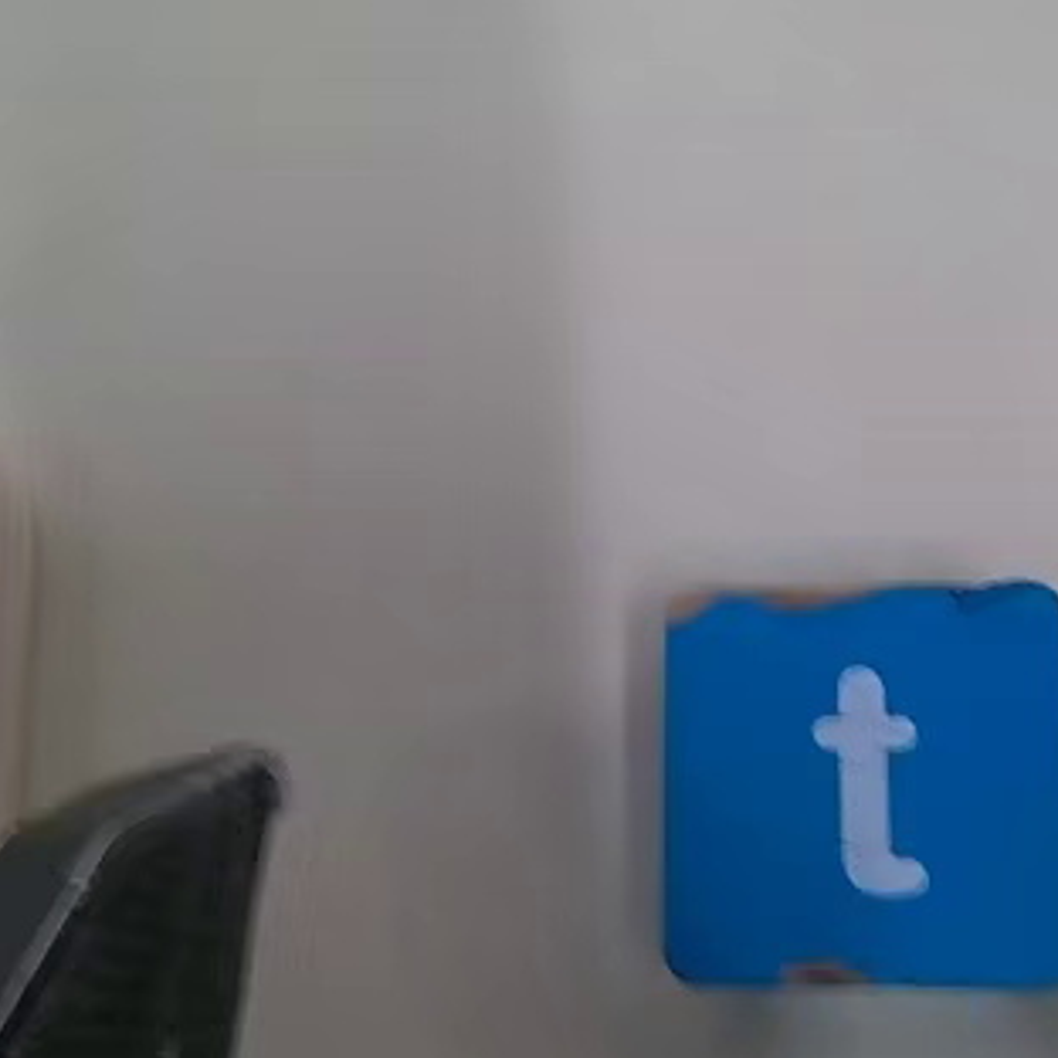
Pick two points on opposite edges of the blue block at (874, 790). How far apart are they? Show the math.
Real size ≈ 2.9 cm
Edges: (874, 595), (874, 981)
Apparent size = 981 − 595 = 386 px
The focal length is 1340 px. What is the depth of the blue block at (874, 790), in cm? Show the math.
Distance = focal length × real size ÷ apparent size = 1340 × 2.9 ÷ 386 = 10.1 cm
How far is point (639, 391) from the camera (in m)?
0.118
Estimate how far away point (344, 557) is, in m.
0.114
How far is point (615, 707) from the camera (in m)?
0.110
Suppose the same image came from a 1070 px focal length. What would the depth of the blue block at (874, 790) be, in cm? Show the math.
Distance = focal length × real size ÷ apparent size = 1070 × 2.9 ÷ 386 = 8.0 cm
